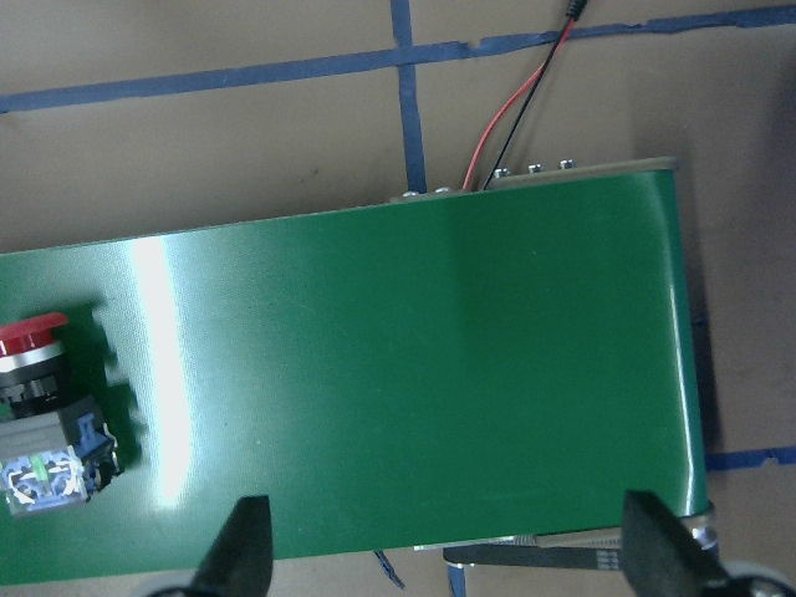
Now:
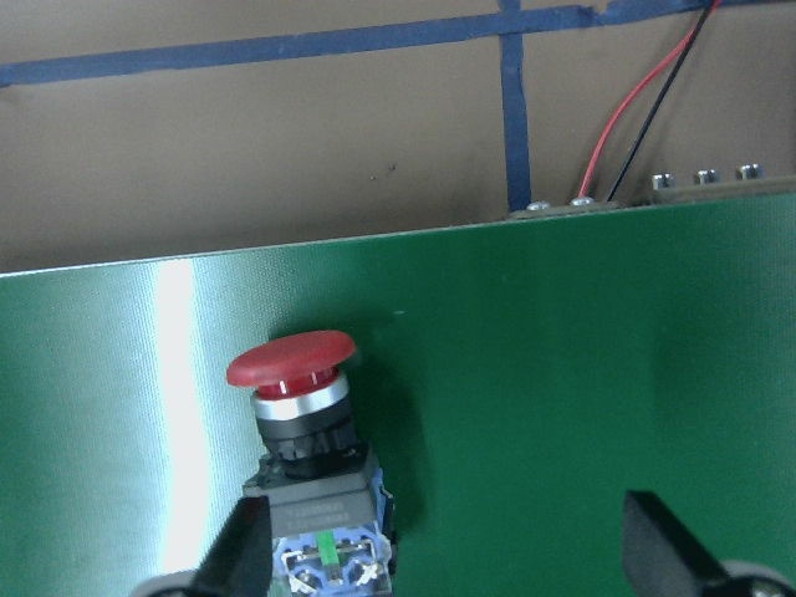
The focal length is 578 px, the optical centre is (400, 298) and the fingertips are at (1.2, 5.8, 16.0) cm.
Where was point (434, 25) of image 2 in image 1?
[345, 59]
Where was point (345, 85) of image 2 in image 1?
[276, 107]
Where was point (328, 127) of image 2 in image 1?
[264, 140]
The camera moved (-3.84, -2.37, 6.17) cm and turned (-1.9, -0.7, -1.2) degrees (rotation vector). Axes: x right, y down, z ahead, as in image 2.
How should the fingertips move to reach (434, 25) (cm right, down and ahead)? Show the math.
Match in image 1: (345, 59)
Lens distortion: small
With the camera's turn undone = (345, 59) rotated by (1.9, 0.7, 1.2) degrees = (357, 35)
Disparity in x = 357 - 434 = -77 px
Pixels from centre = 357 - 400 = -43 px
Depth = (focal length × move right - pixels from centre × move ahead) / disparity = (578 × (-3.84) - (-43) × 6.17) / (-77) = (-2219.52 - (-265.31)) / (-77) = -1954.21 / (-77) = 25.4 cm
Right of the camera = (x - centre x) × depth / focal length = (434 - 400) × 25.4 / 578 = 1.5 cm
Down from the camera = (y - centre y) × depth / focal length = (25 - 298) × 25.4 / 578 = -12.0 cm
Offset = (right, down, depth) - fingertips = (1.5, -12.0, 25.4) - (1.2, 5.8, 16.0) = (0.3, -17.8, 9.4) cm
Between the fingers? no
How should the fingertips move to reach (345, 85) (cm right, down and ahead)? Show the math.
Match in image 1: (276, 107)
Lens distortion: small
With the camera's turn undone = (276, 107) rotated by (1.9, 0.7, 1.2) degrees = (286, 83)
Disparity in x = 286 - 345 = -59 px
Pixels from centre = 286 - 400 = -114 px
Depth = (focal length × move right - pixels from centre × move ahead) / disparity = (578 × (-3.84) - (-114) × 6.17) / (-59) = (-2219.52 - (-703.38)) / (-59) = -1516.14 / (-59) = 25.7 cm
Right of the camera = (x - centre x) × depth / focal length = (345 - 400) × 25.7 / 578 = -2.4 cm
Down from the camera = (y - centre y) × depth / focal length = (85 - 298) × 25.7 / 578 = -9.5 cm
Offset = (right, down, depth) - fingertips = (-2.4, -9.5, 25.7) - (1.2, 5.8, 16.0) = (-3.6, -15.3, 9.7) cm
Between the fingers? no
